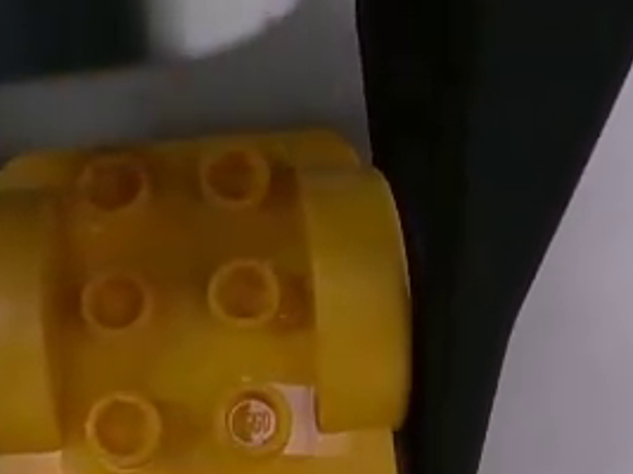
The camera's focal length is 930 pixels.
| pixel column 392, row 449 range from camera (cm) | 10.1 |
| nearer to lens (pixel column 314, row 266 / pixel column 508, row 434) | pixel column 314, row 266 |
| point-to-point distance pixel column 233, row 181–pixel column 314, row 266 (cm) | 1.4 |
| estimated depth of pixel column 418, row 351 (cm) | 10.8 |
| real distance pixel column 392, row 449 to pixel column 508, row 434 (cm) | 4.1 |
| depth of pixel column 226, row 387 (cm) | 9.6 |
